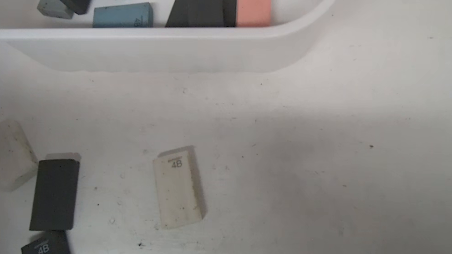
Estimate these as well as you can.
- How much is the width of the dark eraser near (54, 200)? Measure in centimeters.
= 3
